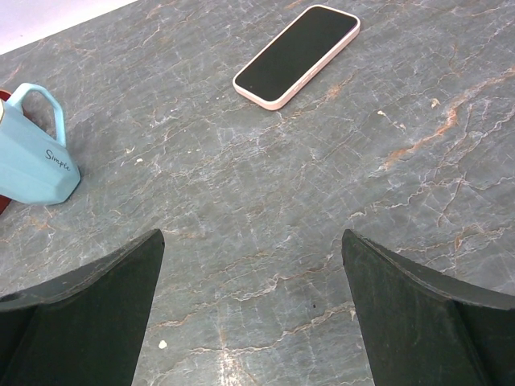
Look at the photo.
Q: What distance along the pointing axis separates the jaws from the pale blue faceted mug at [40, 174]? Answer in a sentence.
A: The fingertips would draw level with the pale blue faceted mug at [40, 174] after a forward move of 14.5 cm.
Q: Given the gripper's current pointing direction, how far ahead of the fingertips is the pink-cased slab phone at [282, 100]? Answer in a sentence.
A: Measured along the approach axis, the fingertips are short of the pink-cased slab phone at [282, 100] by 20.8 cm.
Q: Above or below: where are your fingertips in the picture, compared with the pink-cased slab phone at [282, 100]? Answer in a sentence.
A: In the picture, the fingertips are below the pink-cased slab phone at [282, 100].
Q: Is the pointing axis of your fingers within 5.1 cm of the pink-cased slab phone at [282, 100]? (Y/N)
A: N
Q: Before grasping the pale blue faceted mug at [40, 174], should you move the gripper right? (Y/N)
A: N
